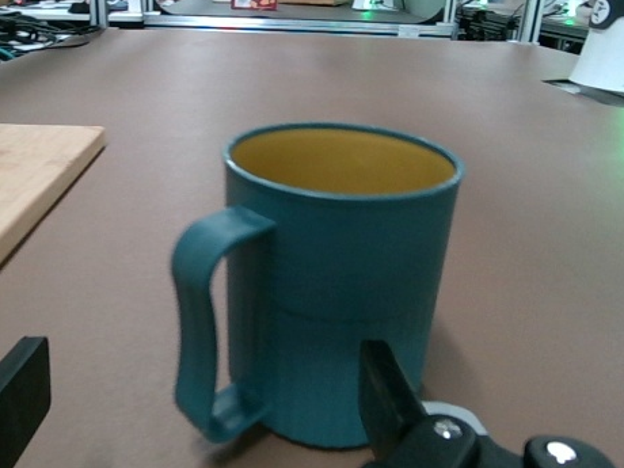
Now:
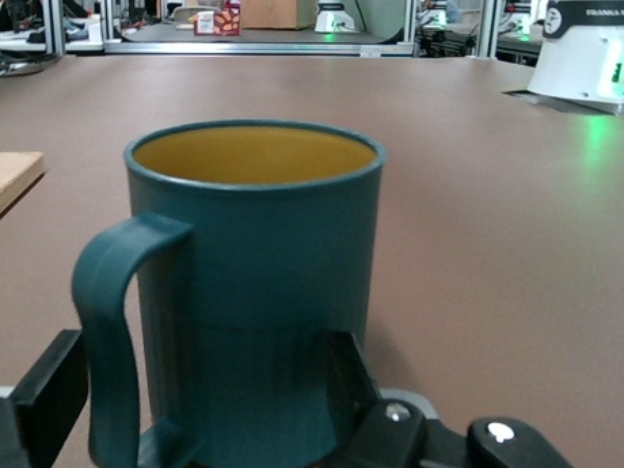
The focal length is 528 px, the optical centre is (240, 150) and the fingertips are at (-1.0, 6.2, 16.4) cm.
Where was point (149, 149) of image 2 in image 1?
[242, 149]
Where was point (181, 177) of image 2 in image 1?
[269, 179]
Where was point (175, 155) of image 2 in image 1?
[264, 156]
